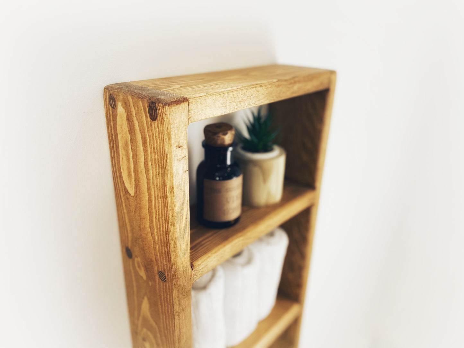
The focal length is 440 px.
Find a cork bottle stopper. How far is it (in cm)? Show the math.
Pixel: (219, 134)
Opposite edges: (204, 134), (234, 135)
Size in pixels = √((234 - 204)² + (135 - 134)²) = 30 px
Physical size ≈ 3.5 cm
Depth = focal length · physical size / size in pixels = 440 · 3.5 / 30 = 51.3 cm
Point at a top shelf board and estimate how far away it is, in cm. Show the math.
Pixel: (237, 88)
Opposite edges: (118, 86), (334, 77)
Size in pixels = √((334 - 118)² + (86 - 77)²) = 216 px
Physical size ≈ 24.2 cm
Depth = focal length · physical size / size in pixels = 440 · 24.2 / 216 = 49.3 cm
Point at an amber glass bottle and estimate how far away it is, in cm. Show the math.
Pixel: (219, 179)
Opposite edges: (219, 228), (220, 123)
Size in pixels = √((220 - 219)² + (228 - 123)²) = 105 px
Physical size ≈ 12.5 cm
Depth = focal length · physical size / size in pixels = 440 · 12.5 / 105 = 52.4 cm
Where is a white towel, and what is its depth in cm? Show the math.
Pixel: (269, 268)
Opposite edges: (262, 319), (275, 228)
Size in pixels = √((275 - 262)² + (319 - 228)²) = 92 px
Physical size ≈ 14.0 cm
Depth = focal length · physical size / size in pixels = 440 · 14.0 / 92 = 67.0 cm
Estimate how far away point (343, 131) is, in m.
0.82
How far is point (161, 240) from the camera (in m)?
0.47
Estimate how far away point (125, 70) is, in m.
0.48
